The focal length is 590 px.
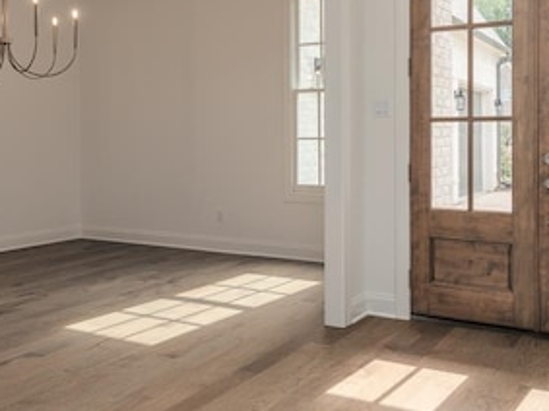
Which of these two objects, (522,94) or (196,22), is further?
(196,22)

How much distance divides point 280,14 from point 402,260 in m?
3.04

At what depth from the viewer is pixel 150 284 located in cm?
501

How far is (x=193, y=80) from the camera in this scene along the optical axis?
20.7ft

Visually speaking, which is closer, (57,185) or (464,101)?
(464,101)

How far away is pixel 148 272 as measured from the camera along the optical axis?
543cm

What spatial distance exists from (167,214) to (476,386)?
14.7 ft

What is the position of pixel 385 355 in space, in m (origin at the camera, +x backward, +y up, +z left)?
(-3.21, -0.80, -0.60)

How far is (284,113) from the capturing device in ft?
18.9

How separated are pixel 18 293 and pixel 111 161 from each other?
8.08 feet

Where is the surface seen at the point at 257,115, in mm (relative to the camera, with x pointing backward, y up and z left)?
(-5957, 914, 155)

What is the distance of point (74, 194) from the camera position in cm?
721

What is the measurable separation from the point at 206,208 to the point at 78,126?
1.97 metres

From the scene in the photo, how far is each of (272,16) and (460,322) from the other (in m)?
3.54

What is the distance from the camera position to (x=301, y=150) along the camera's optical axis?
5.76 metres

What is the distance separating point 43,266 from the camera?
18.9 feet

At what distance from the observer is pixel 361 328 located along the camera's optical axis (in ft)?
12.1

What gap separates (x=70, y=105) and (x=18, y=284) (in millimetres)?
2648

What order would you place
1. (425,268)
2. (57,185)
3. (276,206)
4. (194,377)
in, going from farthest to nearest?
(57,185), (276,206), (425,268), (194,377)

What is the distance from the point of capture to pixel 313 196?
5668mm

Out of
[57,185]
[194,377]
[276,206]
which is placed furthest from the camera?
[57,185]

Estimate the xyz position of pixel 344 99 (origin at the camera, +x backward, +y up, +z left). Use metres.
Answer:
(-3.58, 0.65, -0.44)

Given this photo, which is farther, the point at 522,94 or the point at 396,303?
the point at 396,303
